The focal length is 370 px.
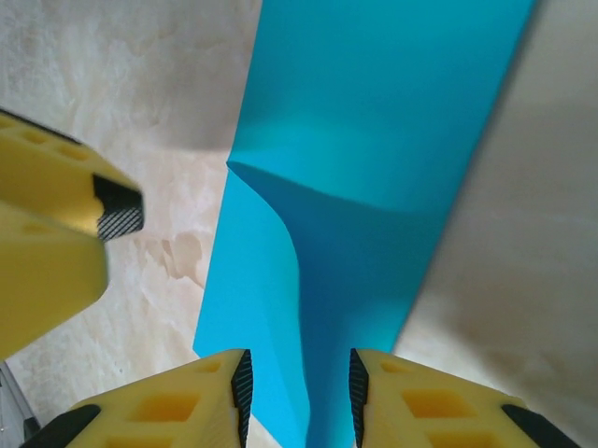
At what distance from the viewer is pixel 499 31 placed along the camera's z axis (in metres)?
0.089

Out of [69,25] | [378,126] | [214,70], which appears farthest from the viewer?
[69,25]

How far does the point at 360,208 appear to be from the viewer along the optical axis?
119 millimetres

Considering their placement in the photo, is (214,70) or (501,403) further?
(214,70)

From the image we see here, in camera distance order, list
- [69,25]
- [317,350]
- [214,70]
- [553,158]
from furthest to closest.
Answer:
[69,25], [214,70], [317,350], [553,158]

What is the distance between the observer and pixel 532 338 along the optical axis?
3.51 inches

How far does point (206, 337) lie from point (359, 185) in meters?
0.116

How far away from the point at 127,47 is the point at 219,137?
0.111 metres

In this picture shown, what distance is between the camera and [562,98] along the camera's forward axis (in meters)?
0.082

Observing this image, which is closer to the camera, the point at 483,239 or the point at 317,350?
the point at 483,239

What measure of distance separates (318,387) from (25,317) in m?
0.098

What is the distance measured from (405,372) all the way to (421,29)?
3.55 inches

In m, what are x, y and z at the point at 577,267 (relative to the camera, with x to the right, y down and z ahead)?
(0.063, 0.009, 0.082)

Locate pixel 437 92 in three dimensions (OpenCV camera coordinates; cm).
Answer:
(3.8, -3.7, 10.0)

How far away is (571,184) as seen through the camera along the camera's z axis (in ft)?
0.268

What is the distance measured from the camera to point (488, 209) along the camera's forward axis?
3.69 inches

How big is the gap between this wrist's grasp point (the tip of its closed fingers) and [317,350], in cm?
4.4

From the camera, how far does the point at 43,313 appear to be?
0.246 ft

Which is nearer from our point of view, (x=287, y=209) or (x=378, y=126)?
(x=378, y=126)

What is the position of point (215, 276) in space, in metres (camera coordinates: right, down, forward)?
(-0.040, 0.023, 0.176)

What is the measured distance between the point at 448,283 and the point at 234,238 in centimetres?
9.4

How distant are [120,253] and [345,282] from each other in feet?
0.606

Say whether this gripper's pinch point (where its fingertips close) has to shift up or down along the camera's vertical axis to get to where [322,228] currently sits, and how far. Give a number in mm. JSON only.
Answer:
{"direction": "up", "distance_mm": 35}

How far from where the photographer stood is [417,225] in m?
0.107

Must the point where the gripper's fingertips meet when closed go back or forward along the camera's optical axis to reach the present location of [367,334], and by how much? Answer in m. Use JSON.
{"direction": "forward", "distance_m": 0.028}

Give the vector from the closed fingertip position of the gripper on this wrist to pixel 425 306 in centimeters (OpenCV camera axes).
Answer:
(3.6, -1.2, 1.4)

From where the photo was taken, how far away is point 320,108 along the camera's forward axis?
127mm
